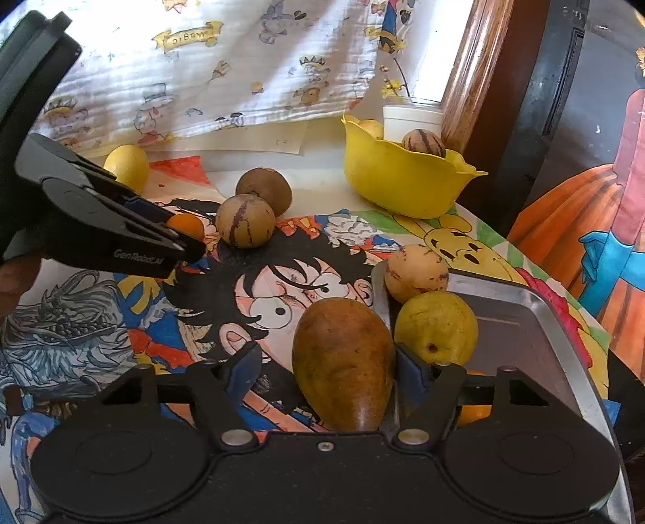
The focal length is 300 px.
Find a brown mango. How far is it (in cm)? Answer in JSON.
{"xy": [343, 348], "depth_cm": 12.0}
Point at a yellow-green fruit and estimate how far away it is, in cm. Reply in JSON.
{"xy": [435, 323], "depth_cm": 15.8}
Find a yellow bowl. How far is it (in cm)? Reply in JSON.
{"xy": [413, 184], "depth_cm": 34.2}
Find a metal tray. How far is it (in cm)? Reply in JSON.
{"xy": [523, 333], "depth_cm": 23.5}
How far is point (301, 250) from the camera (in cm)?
26.7
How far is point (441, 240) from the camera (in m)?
0.39
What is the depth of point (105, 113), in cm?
20.1
